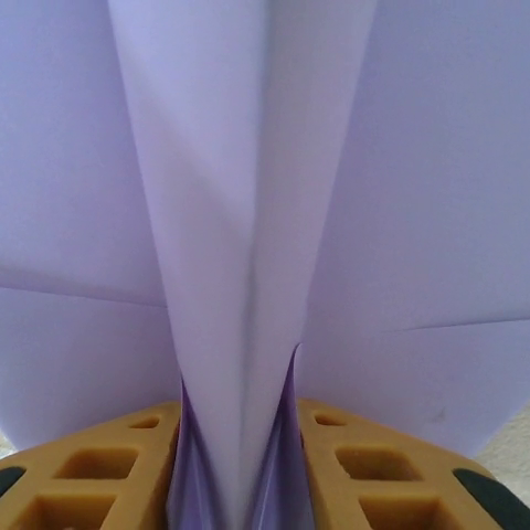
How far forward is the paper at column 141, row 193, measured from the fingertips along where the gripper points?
approximately 0.7 inches
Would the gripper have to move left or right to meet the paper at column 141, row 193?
left
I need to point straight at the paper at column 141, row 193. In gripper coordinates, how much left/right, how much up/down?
left by 0.8 inches, then up by 1.8 inches
